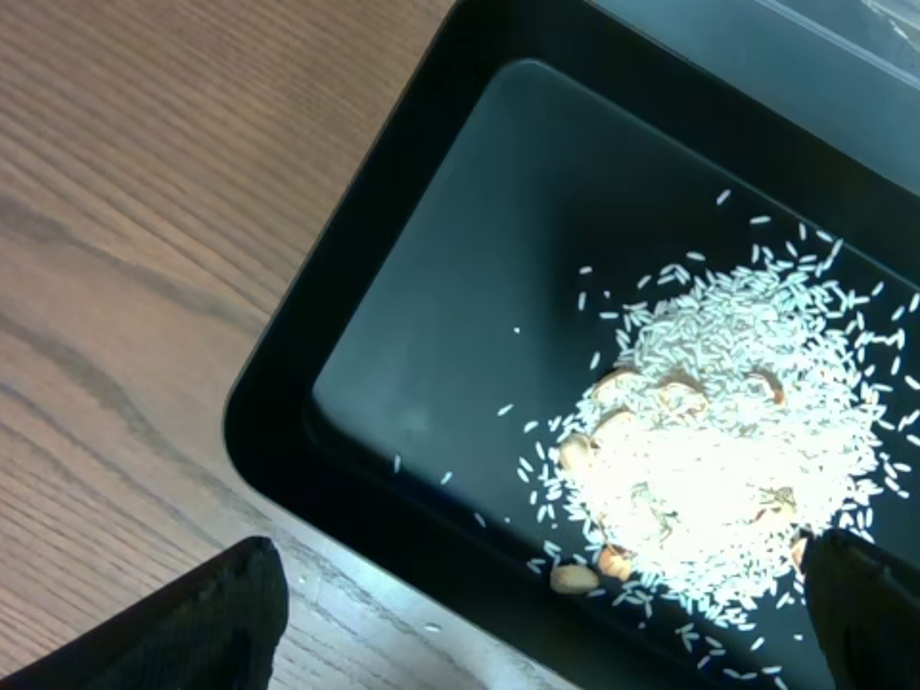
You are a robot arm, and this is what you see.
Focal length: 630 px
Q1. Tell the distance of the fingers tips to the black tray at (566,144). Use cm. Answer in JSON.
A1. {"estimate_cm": 17.3}

